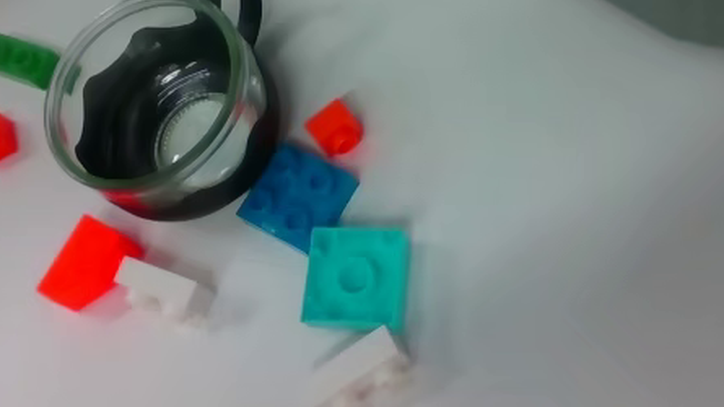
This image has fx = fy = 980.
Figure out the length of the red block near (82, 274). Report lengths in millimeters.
31 millimeters
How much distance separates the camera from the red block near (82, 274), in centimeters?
35.0 centimeters
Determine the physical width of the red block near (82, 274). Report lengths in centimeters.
2.2 centimeters
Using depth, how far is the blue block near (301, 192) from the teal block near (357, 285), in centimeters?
4.0 centimeters
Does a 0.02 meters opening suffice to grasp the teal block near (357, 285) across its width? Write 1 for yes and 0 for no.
0
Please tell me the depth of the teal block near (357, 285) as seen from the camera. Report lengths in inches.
12.5 inches
